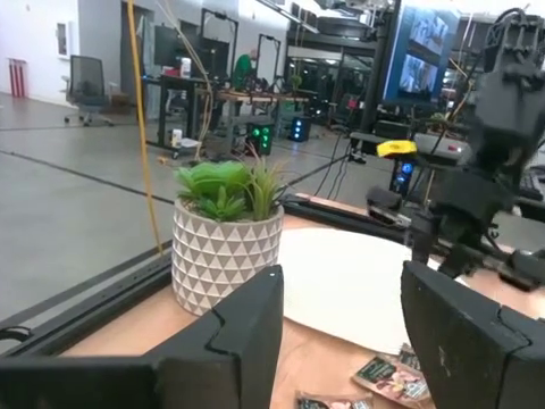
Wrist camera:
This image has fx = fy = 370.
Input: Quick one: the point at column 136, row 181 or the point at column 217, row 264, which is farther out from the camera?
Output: the point at column 136, row 181
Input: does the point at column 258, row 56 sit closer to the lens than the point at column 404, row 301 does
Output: no
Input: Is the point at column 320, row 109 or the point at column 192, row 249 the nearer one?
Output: the point at column 192, row 249
